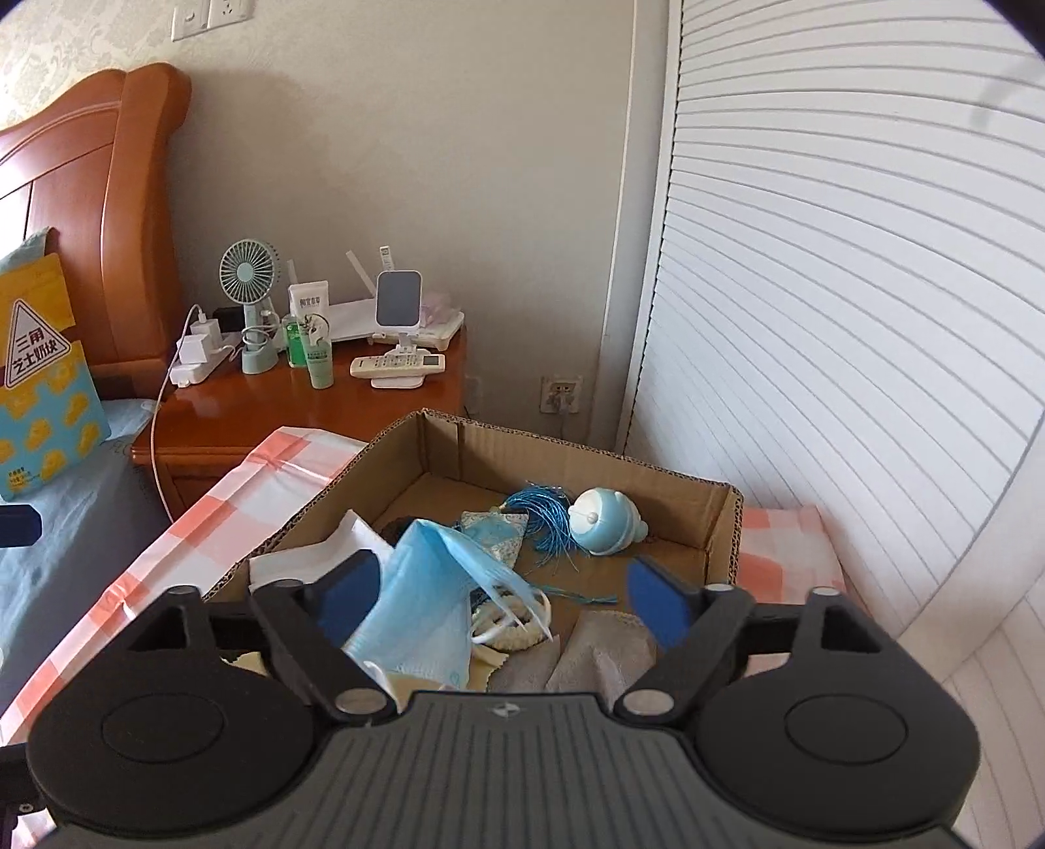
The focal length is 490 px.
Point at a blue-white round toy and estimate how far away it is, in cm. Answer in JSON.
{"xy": [607, 523], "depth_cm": 31.4}
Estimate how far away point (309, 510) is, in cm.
28.6
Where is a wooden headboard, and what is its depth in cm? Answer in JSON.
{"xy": [128, 331], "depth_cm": 62.0}
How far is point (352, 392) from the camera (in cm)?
65.7
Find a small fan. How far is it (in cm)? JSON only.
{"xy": [248, 272], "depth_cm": 63.3}
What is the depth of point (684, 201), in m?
0.66
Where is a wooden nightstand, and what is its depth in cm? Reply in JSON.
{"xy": [208, 426], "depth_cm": 58.1}
